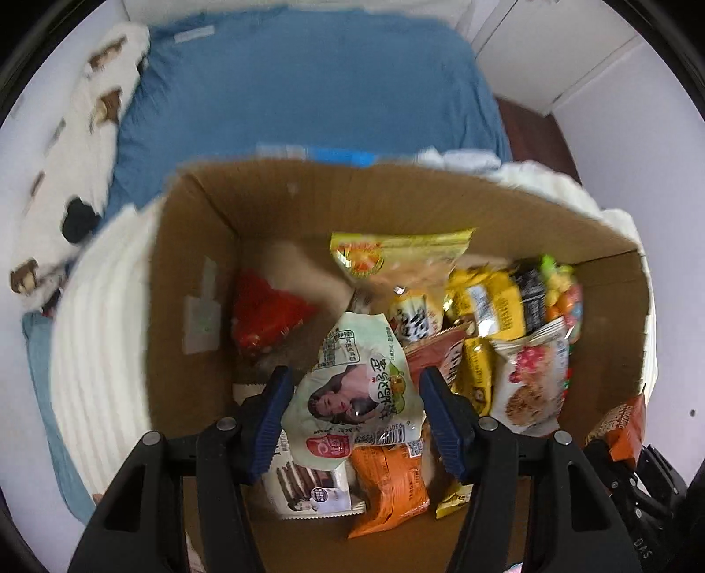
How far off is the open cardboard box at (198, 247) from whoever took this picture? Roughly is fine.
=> 124 millimeters
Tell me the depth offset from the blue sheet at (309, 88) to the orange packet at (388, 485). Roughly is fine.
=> -387 millimeters
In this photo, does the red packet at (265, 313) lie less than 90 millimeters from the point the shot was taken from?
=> No
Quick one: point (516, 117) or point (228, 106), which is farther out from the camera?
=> Point (516, 117)
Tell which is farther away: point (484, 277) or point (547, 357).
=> Point (484, 277)
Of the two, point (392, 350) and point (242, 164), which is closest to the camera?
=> Point (242, 164)
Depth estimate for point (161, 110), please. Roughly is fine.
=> 481 millimeters
